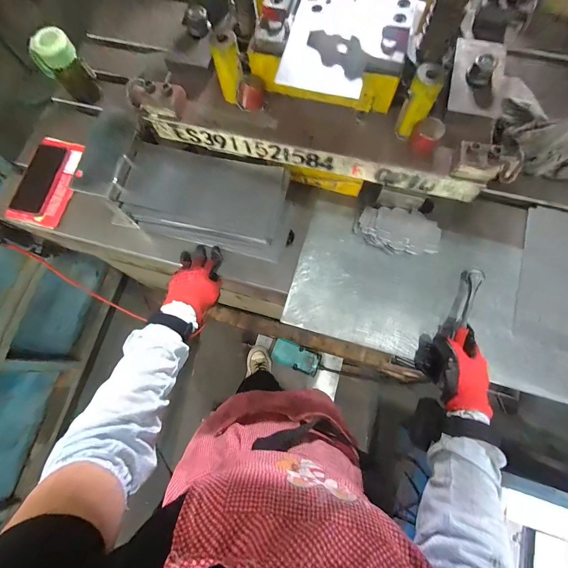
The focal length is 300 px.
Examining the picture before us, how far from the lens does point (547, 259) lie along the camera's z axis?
1.875ft

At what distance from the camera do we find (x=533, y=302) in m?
0.551

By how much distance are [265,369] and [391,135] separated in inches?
39.66

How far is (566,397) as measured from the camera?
50.0 centimetres

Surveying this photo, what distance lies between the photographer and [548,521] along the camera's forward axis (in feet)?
3.547

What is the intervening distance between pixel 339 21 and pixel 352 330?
0.494 m

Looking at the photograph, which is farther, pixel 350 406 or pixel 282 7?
pixel 350 406

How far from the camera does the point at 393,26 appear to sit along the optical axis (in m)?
0.437

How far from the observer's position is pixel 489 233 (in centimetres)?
58.0

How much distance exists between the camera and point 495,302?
0.558 m

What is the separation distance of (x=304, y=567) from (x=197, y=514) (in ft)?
0.258

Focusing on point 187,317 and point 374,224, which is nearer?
point 187,317

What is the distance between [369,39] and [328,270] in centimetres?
36.2

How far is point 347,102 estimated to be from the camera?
1.660 feet

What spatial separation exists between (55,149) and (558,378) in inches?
43.06

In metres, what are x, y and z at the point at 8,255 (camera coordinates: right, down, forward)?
(-0.912, -0.093, 0.998)

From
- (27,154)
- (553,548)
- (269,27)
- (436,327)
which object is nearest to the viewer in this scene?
(269,27)

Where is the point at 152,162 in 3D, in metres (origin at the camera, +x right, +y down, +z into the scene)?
(-0.225, -0.207, 0.514)

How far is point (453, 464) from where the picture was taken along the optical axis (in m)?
0.378

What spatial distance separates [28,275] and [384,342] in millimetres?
1220

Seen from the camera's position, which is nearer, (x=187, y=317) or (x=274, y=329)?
(x=187, y=317)

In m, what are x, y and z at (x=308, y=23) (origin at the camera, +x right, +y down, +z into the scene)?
(0.037, -0.389, 0.449)

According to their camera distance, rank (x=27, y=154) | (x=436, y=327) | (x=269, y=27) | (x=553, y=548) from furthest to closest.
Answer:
(x=553, y=548), (x=27, y=154), (x=436, y=327), (x=269, y=27)
